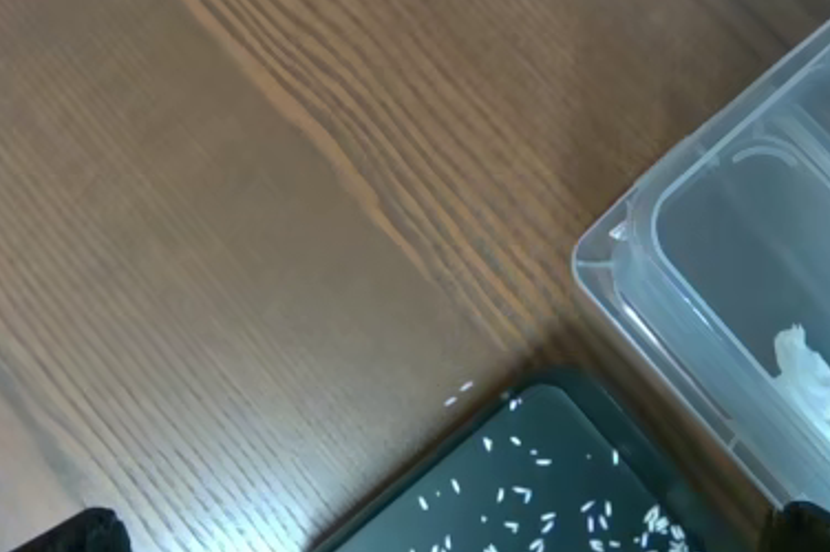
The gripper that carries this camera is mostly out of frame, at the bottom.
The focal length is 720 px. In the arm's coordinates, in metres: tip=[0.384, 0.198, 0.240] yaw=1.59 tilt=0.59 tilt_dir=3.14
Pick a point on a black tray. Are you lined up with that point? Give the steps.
Black tray: at (552, 442)
Going straight down, the gripper lands at: (427, 427)
Offset right in the image ≈ 0.059 m
Offset up in the image ≈ -0.005 m
Image right, in the arm's axes = (cos(yaw), sin(yaw)) = (cos(1.59), sin(1.59)) = (-0.019, 1.000)
Image up, in the arm's axes = (-sin(yaw), cos(yaw)) = (-1.000, -0.019)
Move = offset right × image right + offset up × image up = 0.059 × (-0.019, 1.000) + (-0.005) × (-1.000, -0.019) = (0.004, 0.059) m
Target = tip + move = (0.384, 0.198) + (0.004, 0.059) = (0.388, 0.257) m
Length of the move = √(0.004² + 0.059²) = 0.059 m
Lined up (within 0.02 m)? 0.059 ≥ 0.02, so no
